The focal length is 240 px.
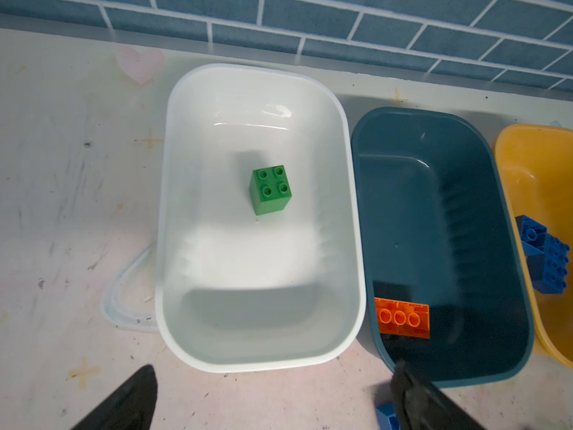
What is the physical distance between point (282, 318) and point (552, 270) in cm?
33.1

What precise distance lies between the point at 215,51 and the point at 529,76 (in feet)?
1.684

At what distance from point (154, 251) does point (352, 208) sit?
19.6cm

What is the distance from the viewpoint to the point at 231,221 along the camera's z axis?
255 millimetres

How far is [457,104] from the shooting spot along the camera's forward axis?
0.388 metres

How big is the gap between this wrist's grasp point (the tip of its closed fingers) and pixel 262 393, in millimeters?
167

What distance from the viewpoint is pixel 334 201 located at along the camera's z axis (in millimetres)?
249

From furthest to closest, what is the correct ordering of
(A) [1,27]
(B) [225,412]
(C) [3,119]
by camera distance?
1. (A) [1,27]
2. (C) [3,119]
3. (B) [225,412]

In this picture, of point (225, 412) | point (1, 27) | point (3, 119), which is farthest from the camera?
point (1, 27)

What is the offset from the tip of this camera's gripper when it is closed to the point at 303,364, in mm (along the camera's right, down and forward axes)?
(19, 47, 84)

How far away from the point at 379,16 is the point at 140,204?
1.180 feet

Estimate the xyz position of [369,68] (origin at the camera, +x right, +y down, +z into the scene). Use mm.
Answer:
(122, -204, 387)

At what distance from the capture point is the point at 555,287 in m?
0.304

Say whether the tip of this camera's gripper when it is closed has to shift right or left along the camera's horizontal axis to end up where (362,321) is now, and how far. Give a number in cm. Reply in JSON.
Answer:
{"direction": "right", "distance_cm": 7.2}

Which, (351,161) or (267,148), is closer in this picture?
(351,161)

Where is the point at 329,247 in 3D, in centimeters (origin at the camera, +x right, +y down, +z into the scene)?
(4.4, 3.3, 25.4)

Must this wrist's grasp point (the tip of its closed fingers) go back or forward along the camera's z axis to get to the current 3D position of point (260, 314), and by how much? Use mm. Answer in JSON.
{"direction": "forward", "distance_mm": 147}

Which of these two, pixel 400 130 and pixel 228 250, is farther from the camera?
pixel 400 130

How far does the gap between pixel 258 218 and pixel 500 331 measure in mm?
265

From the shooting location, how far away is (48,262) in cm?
21.0

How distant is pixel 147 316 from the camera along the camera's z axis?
8.49 inches

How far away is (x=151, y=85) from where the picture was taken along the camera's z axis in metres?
0.283

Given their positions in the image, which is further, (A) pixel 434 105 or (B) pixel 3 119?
(A) pixel 434 105

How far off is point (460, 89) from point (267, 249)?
1.253ft

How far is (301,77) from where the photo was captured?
246 millimetres

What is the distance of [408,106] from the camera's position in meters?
0.364

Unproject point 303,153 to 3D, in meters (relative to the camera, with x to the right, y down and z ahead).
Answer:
(0.018, -0.067, 0.294)
